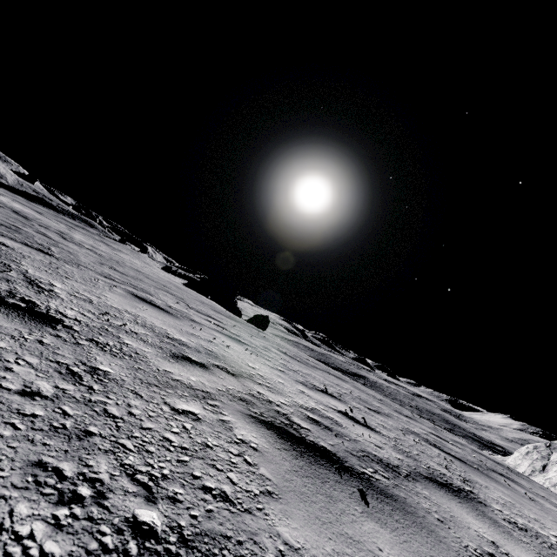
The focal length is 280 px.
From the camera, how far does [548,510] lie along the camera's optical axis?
162 inches

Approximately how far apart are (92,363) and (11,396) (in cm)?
61

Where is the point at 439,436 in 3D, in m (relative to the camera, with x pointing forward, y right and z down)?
(6.47, 3.75, 3.67)

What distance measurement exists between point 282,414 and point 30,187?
99781mm

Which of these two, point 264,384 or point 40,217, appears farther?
point 40,217

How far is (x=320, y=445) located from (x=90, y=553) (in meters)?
1.75

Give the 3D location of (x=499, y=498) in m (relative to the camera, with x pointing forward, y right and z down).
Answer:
(3.30, 2.61, 2.60)

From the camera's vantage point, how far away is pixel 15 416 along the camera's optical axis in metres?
1.02

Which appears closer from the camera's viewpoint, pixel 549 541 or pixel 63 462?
pixel 63 462

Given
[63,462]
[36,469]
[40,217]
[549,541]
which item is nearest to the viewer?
[36,469]

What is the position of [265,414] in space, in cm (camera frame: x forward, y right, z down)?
(223, -11, 109)

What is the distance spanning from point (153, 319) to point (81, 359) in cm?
219

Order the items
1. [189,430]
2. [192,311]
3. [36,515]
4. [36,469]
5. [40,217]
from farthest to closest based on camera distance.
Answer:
1. [40,217]
2. [192,311]
3. [189,430]
4. [36,469]
5. [36,515]

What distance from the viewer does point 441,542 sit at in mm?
1558

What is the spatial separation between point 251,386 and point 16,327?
1909 mm

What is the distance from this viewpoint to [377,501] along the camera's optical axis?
65.9 inches

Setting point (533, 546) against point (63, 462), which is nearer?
point (63, 462)

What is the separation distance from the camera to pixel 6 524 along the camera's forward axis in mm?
678

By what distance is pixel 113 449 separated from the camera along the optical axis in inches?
42.8

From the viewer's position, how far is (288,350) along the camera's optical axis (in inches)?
368

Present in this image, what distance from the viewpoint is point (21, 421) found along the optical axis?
1009 millimetres

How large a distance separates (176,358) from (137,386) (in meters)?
0.93

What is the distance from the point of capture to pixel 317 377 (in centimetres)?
625
